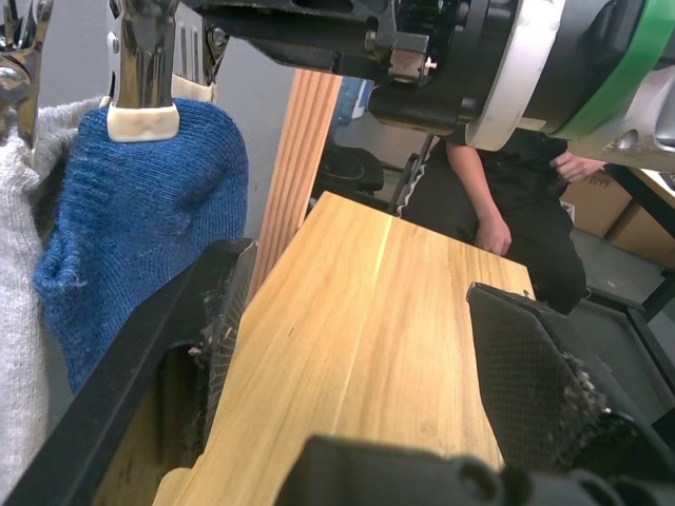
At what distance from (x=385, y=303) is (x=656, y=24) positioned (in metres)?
0.299

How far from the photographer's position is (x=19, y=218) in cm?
7.9

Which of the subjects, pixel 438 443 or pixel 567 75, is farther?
pixel 438 443

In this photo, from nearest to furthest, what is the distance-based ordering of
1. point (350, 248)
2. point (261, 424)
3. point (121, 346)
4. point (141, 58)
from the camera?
point (121, 346) < point (141, 58) < point (261, 424) < point (350, 248)

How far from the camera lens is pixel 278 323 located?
32.4cm

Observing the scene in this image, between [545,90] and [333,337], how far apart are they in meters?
0.253

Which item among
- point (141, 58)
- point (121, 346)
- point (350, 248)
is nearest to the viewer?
point (121, 346)

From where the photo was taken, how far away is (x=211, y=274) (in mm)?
77

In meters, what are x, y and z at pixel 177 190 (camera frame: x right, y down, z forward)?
(-0.037, -0.015, 0.097)

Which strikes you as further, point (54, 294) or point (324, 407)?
point (324, 407)

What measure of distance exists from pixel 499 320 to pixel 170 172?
0.261 feet

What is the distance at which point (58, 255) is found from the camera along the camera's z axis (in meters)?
0.085

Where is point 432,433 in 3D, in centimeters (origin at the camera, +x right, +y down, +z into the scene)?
(6.3, 11.8, 27.2)

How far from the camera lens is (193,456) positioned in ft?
0.228

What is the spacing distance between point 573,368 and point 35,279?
100 millimetres

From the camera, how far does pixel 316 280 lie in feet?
1.240

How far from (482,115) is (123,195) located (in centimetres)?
9.3

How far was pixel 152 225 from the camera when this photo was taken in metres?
0.097

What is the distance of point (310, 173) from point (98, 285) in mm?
307

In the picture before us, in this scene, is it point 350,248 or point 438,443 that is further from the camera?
point 350,248

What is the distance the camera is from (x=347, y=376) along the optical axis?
0.981 ft

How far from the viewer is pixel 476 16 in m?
0.099

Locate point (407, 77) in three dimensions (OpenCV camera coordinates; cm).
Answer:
(1.8, -4.5, 10.6)
